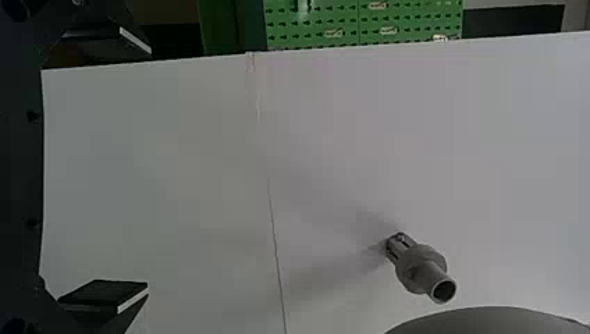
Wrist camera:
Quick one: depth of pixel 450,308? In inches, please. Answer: Around 21.3 in.
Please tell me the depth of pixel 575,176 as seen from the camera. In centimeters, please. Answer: Around 52.7 cm.
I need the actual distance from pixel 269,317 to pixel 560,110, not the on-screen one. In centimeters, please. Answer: Around 58.0 cm.
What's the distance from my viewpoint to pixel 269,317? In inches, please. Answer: Around 18.5 in.
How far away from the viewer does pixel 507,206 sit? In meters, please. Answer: Around 0.512 m.
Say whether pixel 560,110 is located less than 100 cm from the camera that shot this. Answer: Yes.
